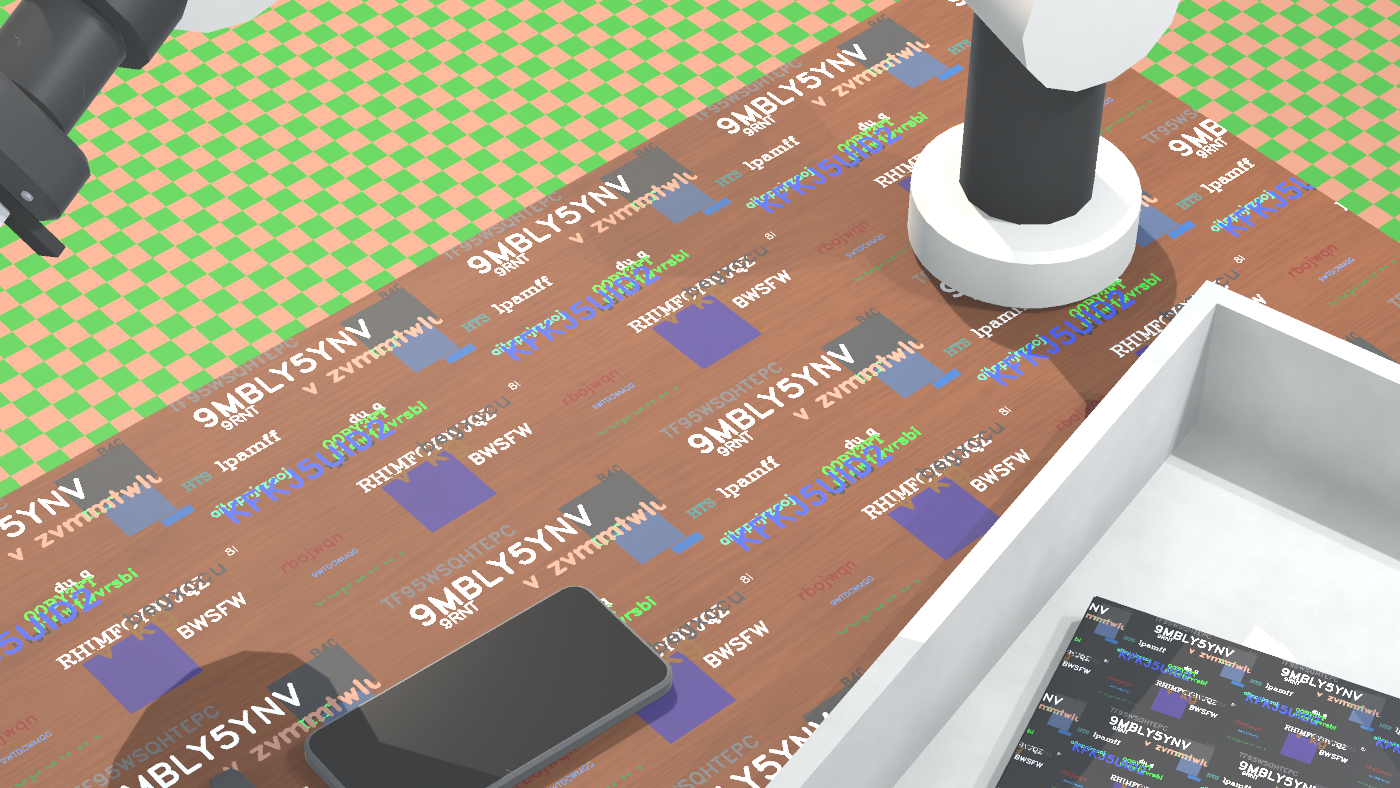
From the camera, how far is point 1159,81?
265.2 cm

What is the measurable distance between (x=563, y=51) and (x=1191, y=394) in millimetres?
1262

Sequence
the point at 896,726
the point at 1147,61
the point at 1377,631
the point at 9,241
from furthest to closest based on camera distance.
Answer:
the point at 1147,61 > the point at 9,241 > the point at 1377,631 > the point at 896,726

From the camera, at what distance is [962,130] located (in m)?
1.60

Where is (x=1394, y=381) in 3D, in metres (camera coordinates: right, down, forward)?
(0.291, -0.005, 1.422)

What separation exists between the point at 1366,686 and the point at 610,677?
0.31 metres

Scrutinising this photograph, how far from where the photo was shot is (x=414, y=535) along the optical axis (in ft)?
4.77

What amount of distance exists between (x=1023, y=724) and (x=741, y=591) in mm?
136

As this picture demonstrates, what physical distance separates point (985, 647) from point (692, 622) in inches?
4.96

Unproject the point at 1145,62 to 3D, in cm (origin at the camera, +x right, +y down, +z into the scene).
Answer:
(35.1, -26.1, 266.9)

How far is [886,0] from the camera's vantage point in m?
2.72

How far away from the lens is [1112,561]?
4.738ft

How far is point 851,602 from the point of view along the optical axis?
142.9cm

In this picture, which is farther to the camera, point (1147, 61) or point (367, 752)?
point (1147, 61)

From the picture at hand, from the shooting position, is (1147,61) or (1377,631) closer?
(1377,631)

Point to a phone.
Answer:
(497, 703)

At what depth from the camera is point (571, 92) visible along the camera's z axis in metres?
2.63

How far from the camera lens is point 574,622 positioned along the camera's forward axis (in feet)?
4.62
